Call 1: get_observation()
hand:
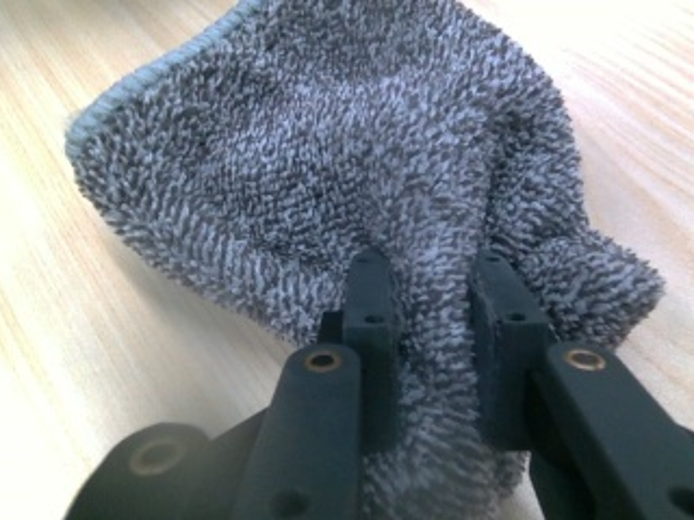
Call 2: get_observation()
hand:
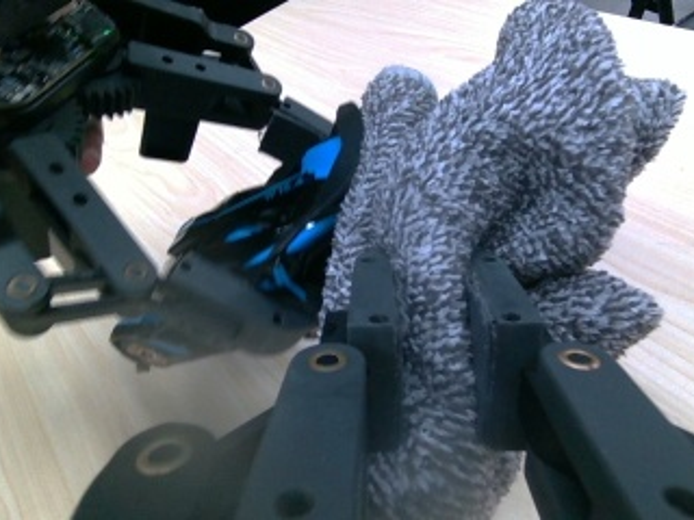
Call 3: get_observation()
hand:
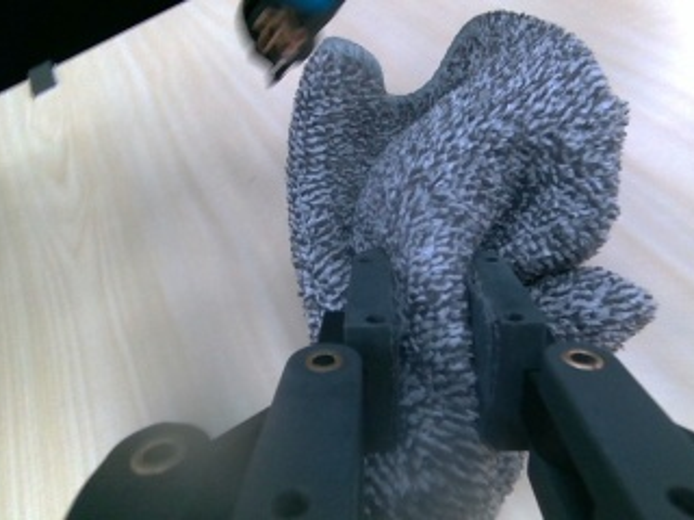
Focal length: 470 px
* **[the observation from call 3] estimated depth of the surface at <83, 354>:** 9 in
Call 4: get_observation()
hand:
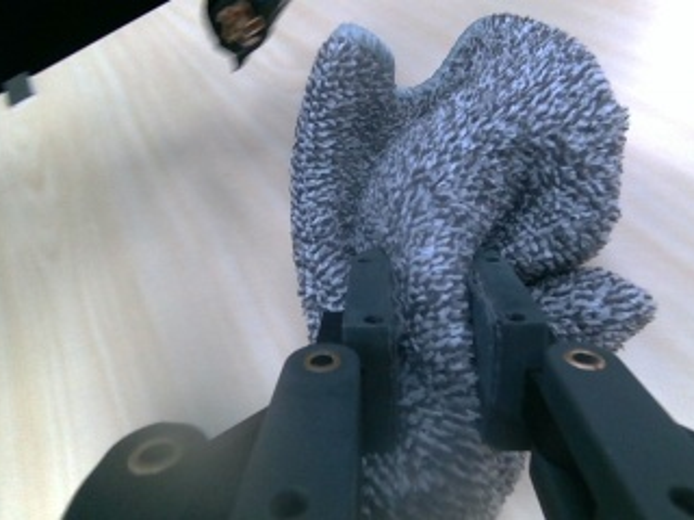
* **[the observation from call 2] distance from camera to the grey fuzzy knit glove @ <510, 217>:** 4 in
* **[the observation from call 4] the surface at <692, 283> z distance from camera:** 6 in
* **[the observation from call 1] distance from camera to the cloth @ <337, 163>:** 4 in
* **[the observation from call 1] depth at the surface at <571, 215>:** 4 in
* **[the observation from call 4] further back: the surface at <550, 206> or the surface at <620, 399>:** the surface at <550, 206>
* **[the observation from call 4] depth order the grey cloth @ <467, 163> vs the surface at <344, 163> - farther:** the surface at <344, 163>
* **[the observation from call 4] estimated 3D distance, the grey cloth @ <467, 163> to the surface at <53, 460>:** 8 in
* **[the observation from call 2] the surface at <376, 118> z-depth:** 5 in
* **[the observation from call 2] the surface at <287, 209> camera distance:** 6 in
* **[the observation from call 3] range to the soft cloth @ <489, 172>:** 3 in
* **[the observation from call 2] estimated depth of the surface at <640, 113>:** 4 in
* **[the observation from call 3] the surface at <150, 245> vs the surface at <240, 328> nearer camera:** the surface at <240, 328>
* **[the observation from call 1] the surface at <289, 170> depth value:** 4 in
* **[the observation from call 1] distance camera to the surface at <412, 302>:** 3 in
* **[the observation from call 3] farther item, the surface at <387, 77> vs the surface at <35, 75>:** the surface at <35, 75>
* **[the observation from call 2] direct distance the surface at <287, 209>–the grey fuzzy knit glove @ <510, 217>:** 3 in
